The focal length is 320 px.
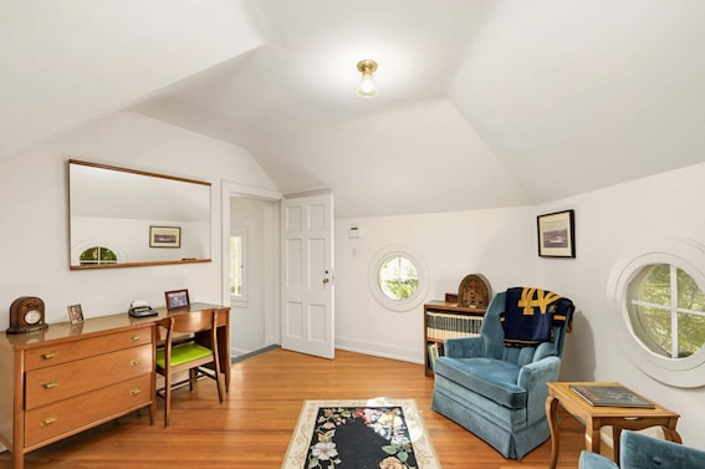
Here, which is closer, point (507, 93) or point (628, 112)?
point (628, 112)

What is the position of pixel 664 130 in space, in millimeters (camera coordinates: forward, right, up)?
(1494, 1489, 494)

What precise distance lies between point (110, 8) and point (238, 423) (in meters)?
2.53

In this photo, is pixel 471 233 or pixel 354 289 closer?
pixel 471 233

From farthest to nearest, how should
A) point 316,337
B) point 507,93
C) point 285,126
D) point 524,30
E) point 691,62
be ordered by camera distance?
point 316,337 → point 285,126 → point 507,93 → point 524,30 → point 691,62

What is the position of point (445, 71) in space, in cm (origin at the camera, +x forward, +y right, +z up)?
(208, 61, 105)

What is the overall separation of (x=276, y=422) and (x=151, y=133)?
267 cm

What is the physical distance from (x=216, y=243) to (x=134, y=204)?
831 mm

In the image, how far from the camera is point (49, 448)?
80.0 inches

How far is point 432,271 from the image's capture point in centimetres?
362

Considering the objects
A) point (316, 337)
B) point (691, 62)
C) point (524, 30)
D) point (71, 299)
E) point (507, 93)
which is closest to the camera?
point (691, 62)

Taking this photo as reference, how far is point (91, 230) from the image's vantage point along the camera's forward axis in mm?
2452

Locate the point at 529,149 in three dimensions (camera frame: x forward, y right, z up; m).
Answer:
(2.36, 1.32, 0.63)

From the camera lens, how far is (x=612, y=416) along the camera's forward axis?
55.7 inches

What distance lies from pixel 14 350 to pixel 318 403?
1.94 m

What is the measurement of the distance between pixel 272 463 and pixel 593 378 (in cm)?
226

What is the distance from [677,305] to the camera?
5.35 feet

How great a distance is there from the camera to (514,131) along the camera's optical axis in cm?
227

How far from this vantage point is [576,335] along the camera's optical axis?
2409mm

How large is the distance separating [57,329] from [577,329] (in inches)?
146

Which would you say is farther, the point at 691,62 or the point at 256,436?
the point at 256,436

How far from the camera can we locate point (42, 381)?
1.80 metres

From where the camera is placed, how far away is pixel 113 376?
210cm
